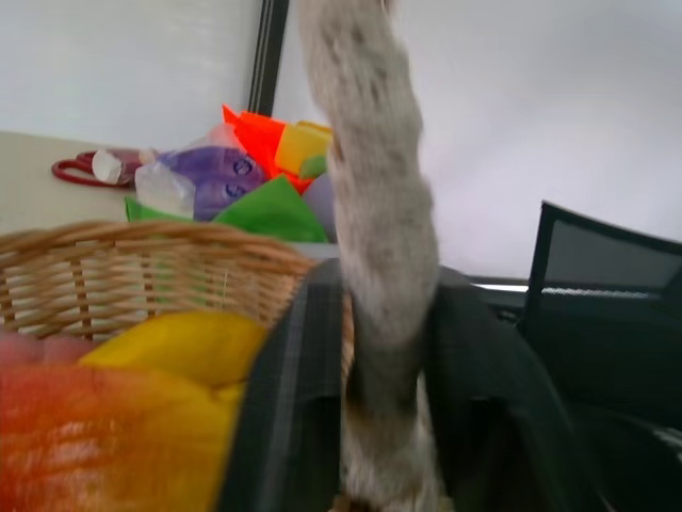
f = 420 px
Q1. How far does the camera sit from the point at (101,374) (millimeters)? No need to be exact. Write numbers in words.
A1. one hundred eighteen millimetres

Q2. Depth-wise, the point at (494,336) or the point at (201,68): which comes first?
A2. the point at (494,336)

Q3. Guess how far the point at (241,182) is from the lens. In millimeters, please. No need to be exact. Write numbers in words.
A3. four hundred fifty-seven millimetres

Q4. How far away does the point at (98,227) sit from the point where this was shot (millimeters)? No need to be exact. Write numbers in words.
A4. two hundred five millimetres

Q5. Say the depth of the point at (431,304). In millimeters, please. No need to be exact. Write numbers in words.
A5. seventy-two millimetres

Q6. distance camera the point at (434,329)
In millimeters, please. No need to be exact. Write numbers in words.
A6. sixty-nine millimetres

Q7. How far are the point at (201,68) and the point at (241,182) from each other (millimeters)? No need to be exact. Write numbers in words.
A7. four hundred seventy-two millimetres

